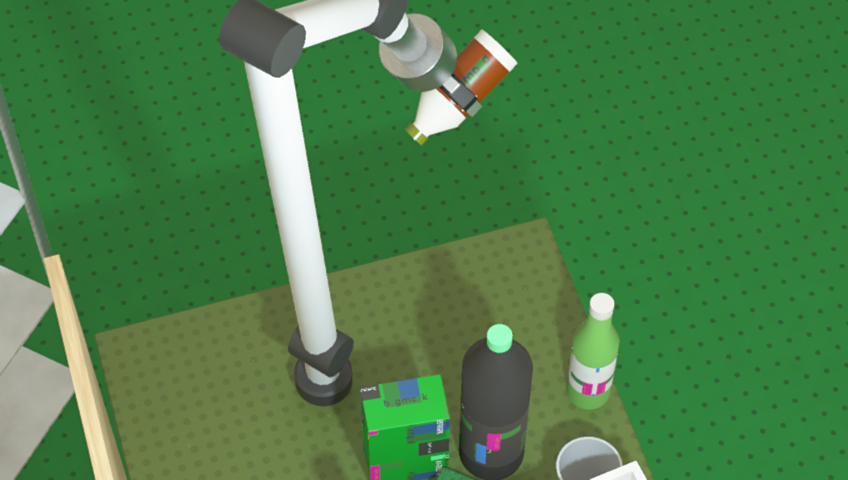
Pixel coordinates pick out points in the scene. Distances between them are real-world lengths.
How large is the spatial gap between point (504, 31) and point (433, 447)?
1.55m

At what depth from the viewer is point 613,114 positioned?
368.3 centimetres

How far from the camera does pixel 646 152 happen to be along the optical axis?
11.922 feet

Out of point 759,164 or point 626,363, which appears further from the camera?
point 759,164

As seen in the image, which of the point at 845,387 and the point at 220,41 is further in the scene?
the point at 845,387

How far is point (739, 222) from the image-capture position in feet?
11.63

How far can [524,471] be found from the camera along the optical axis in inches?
98.32

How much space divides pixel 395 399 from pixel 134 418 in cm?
39.7

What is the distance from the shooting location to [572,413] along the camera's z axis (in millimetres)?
2544

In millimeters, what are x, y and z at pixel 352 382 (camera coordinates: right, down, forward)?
(-98, 195, 2563)

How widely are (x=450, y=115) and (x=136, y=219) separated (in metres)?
1.26

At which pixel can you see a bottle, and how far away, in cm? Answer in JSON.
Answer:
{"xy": [494, 405], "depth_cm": 231.1}

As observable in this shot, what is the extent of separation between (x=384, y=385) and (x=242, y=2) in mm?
677

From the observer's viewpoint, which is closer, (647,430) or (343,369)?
(343,369)

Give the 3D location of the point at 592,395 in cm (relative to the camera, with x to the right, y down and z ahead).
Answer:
(22.6, 20.9, 251.4)

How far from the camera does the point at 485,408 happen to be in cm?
232.2

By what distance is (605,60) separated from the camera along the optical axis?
12.323ft

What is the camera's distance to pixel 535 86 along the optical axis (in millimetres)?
3720
